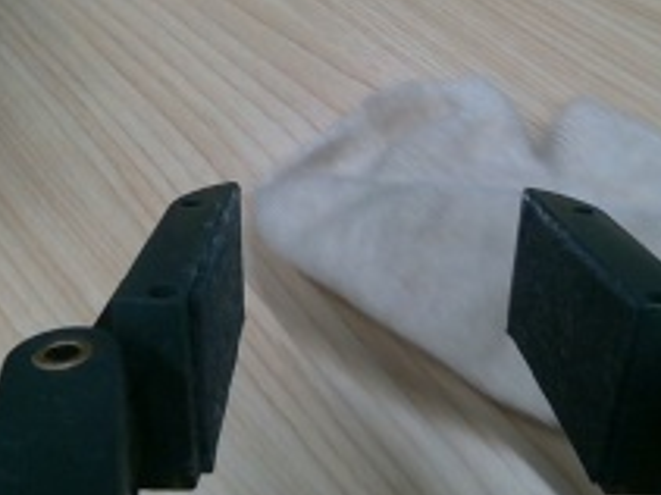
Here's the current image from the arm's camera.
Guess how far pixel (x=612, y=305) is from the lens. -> Approximately 3.0 in.
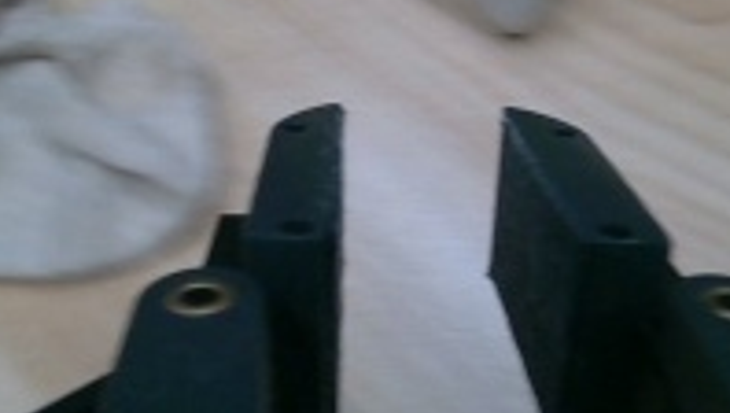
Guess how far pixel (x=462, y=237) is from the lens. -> Approximately 6.2 in.
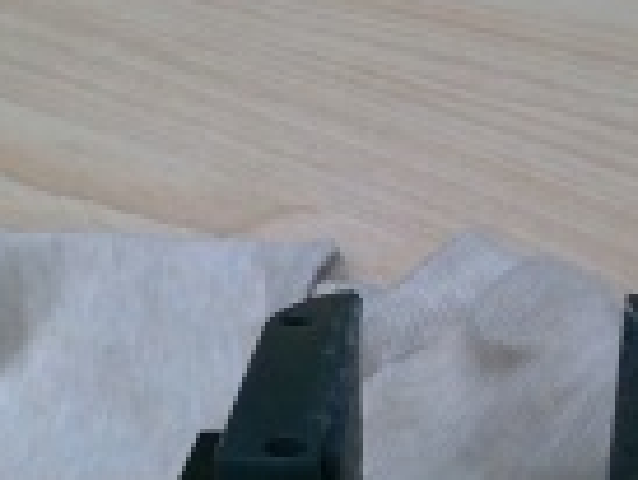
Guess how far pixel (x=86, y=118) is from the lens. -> Approximately 8.9 in.
